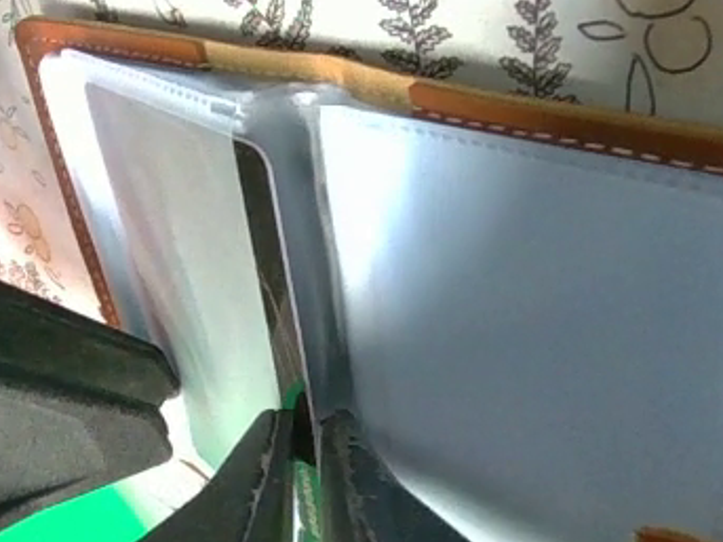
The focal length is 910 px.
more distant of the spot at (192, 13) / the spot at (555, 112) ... the spot at (192, 13)
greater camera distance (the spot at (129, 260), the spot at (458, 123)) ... the spot at (129, 260)
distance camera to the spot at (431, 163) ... 11.2 cm
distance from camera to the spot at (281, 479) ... 11.3 cm
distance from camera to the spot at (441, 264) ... 11.7 cm
